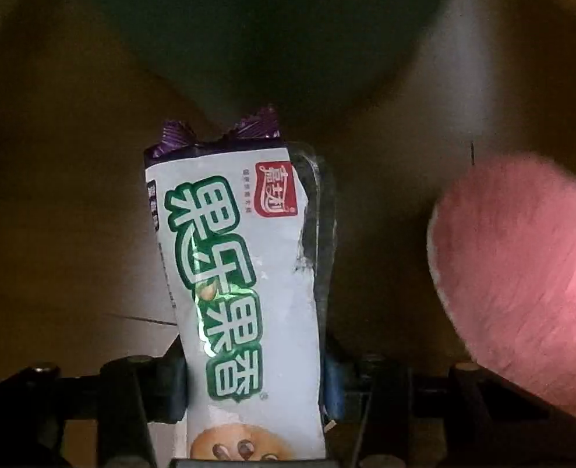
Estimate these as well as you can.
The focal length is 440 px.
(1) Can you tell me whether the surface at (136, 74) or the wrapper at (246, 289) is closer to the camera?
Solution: the wrapper at (246, 289)
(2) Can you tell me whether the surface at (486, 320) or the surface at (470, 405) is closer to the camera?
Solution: the surface at (470, 405)
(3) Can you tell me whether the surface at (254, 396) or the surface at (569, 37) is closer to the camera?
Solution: the surface at (254, 396)
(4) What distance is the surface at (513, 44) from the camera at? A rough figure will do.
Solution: approx. 27 cm
